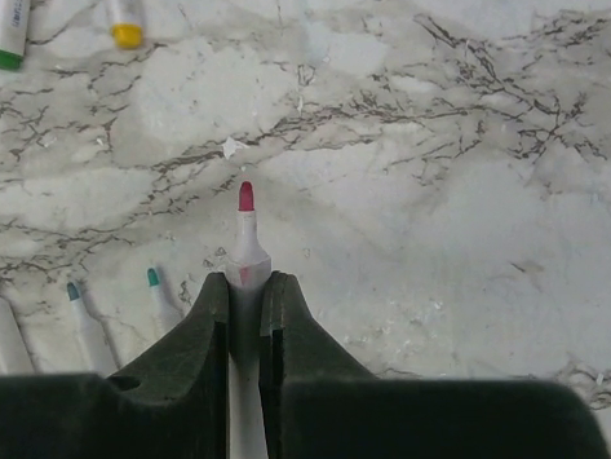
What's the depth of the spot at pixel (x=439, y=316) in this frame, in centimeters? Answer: Its depth is about 22.6 centimeters.
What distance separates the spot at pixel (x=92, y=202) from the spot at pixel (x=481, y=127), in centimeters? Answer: Roughly 16.8 centimeters in a straight line.
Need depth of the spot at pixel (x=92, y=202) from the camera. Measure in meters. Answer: I'd say 0.214 meters.
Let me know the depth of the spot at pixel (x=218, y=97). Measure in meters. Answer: Around 0.211 meters.
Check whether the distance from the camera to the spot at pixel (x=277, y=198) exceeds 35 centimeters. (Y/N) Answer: N.
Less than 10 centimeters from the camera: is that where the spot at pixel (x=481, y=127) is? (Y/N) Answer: N.
